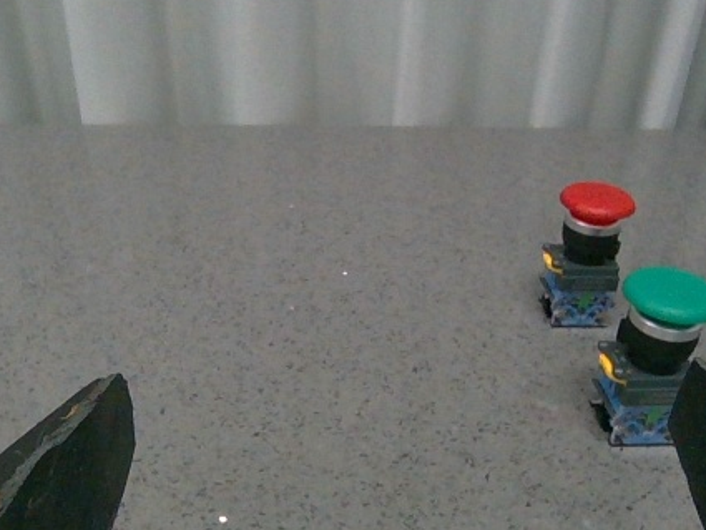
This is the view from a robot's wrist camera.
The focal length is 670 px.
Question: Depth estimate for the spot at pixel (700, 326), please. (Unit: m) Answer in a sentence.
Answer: The z-distance from the camera to the spot at pixel (700, 326) is 0.268 meters.

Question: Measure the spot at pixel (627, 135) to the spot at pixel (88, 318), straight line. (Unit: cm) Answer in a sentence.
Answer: The real-world distance between the spot at pixel (627, 135) and the spot at pixel (88, 318) is approximately 54.2 centimeters.

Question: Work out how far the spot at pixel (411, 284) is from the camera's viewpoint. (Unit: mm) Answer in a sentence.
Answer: Looking through the camera, the spot at pixel (411, 284) is about 414 millimeters away.

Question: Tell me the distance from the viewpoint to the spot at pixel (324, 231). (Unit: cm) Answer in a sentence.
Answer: Relative to the camera, the spot at pixel (324, 231) sits at a depth of 47.2 centimeters.

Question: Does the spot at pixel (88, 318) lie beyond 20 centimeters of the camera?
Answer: yes

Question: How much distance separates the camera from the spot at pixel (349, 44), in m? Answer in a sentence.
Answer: The estimated depth of the spot at pixel (349, 44) from the camera is 0.658 meters.

